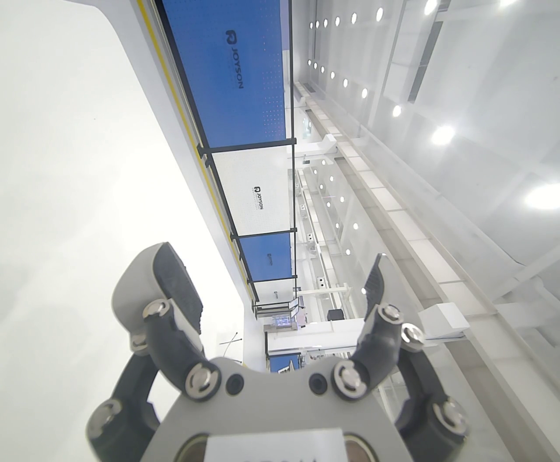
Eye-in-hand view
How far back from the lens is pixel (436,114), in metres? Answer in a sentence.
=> The distance between the camera and pixel (436,114) comes out to 3.33 m.
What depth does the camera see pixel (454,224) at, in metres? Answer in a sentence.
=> From where the picture was taken, pixel (454,224) is about 3.29 m away.
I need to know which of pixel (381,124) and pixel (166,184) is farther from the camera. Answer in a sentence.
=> Between pixel (381,124) and pixel (166,184), the greater distance from the camera belongs to pixel (381,124).
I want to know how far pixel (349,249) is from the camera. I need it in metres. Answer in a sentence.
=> The distance between the camera and pixel (349,249) comes out to 5.49 m.
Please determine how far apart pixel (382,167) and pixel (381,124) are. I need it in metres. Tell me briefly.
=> The estimated distance from pixel (381,124) to pixel (382,167) is 0.96 m.
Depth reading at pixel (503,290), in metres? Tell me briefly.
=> Measured from the camera, pixel (503,290) is 2.75 m away.
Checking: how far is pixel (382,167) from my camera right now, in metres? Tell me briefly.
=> Pixel (382,167) has a depth from the camera of 4.67 m.
